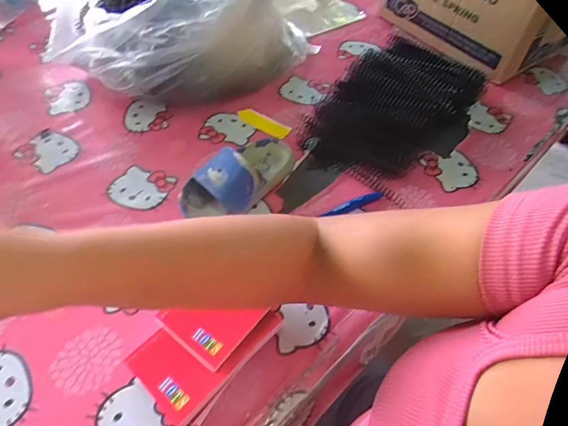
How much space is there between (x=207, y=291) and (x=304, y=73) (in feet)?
1.781

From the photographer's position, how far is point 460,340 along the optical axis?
10.31 inches

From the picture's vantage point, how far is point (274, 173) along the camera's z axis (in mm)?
551

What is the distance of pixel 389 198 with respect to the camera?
55.9 cm

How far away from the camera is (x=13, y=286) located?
180 mm

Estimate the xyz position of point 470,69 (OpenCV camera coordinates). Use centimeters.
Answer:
(29.7, -22.8, 66.2)

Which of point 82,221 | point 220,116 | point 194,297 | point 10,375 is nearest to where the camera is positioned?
point 194,297

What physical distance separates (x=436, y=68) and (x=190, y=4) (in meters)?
0.370

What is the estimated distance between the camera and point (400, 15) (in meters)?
0.796

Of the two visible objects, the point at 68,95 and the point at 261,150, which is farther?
the point at 68,95

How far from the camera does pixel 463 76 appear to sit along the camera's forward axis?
640mm

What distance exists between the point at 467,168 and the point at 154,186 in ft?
1.440

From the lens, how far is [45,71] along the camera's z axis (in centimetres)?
71.1

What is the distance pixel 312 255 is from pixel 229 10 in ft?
1.442

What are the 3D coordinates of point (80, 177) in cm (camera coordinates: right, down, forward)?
(-28.1, -4.8, 57.3)

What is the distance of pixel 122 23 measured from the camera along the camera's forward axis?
1.857 ft

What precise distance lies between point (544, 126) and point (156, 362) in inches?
25.81

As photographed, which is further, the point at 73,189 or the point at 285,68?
the point at 285,68

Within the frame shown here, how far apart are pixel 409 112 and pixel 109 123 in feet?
1.469

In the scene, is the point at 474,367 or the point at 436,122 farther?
the point at 436,122

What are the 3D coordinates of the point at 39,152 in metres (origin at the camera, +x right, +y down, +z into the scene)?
(-0.352, -0.088, 0.596)

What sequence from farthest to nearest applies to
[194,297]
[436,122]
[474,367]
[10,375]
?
[436,122] → [10,375] → [194,297] → [474,367]

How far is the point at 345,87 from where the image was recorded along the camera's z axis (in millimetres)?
630
